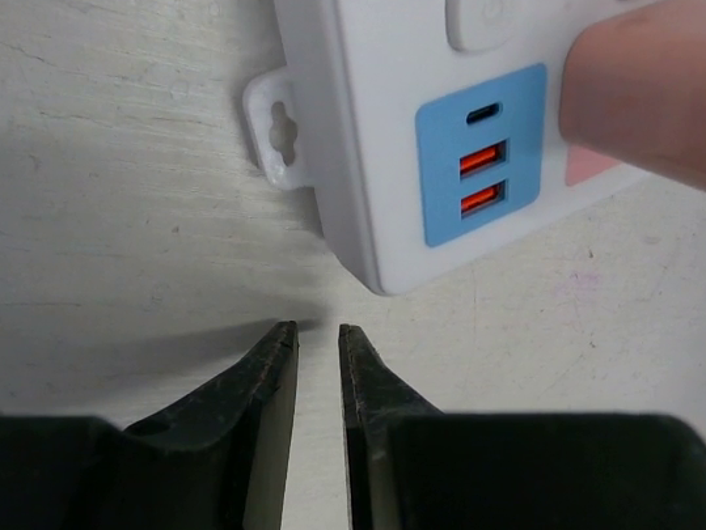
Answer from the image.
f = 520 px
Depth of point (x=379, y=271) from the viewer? approximately 11.6 cm
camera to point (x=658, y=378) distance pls approximately 29.6 cm
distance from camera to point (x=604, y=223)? approximately 20.1 cm
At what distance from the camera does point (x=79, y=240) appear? approximately 11.3 cm
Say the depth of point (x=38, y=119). approximately 9.9 cm
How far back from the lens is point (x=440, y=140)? approximately 10.5 cm
